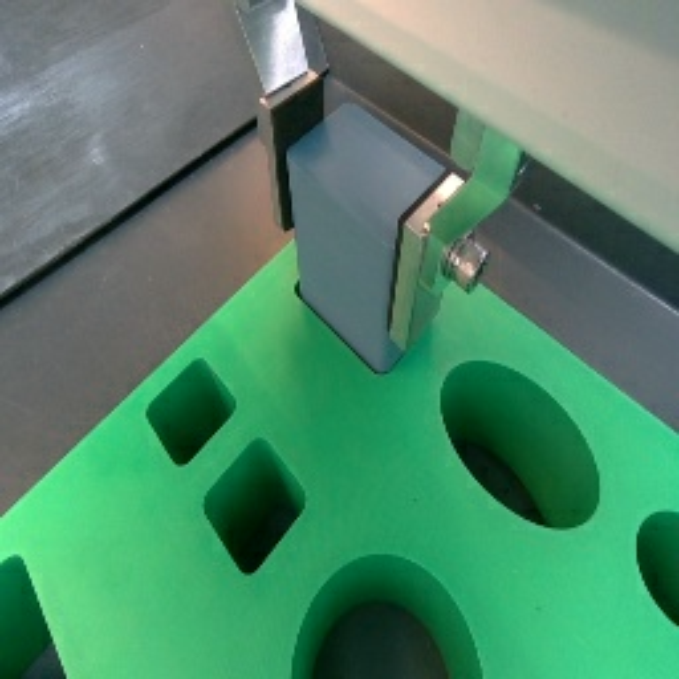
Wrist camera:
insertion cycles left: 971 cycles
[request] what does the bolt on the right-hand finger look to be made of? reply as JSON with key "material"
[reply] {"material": "metal"}
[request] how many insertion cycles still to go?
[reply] There are 971 cycles left.
[request] If I drew a straight line from the spot at x=518, y=306 to the spot at x=566, y=229, how long would it be? Measure in inches. A rough figure will do. Don't use digits.
[reply] Two inches.
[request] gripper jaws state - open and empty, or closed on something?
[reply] closed on a block
[request] Depth reading at the block at pixel x=348, y=218? Measure in inches. A rough figure will do. Don't use digits.
[reply] Five inches.
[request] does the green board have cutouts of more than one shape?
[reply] Yes, it has both rounded and four-sided cutouts.
[request] ok so the spot at x=197, y=94 and the spot at x=582, y=179, which one is further away from the camera in this shot
[reply] The spot at x=197, y=94.
